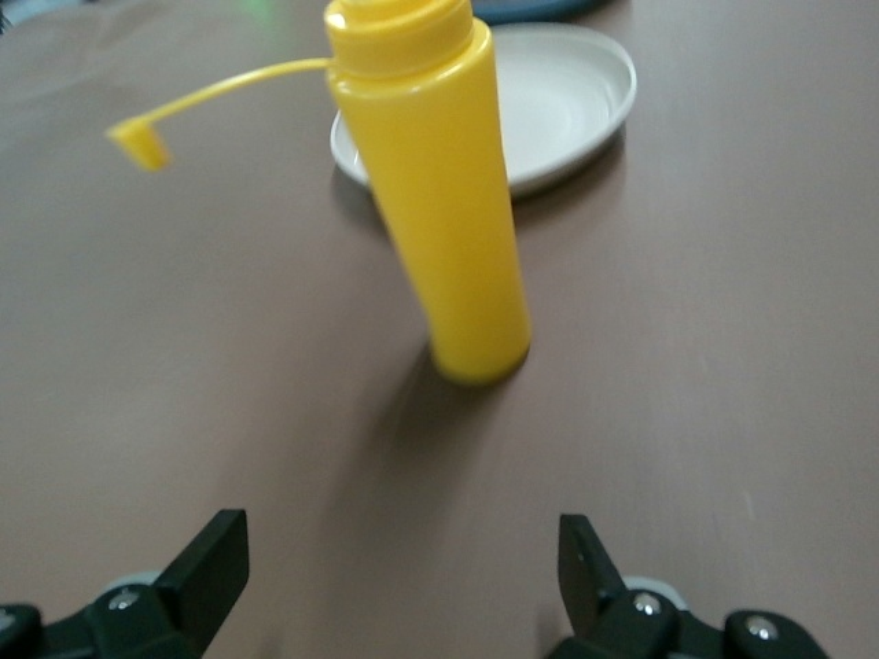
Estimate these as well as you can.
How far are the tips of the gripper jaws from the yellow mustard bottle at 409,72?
5.1 in

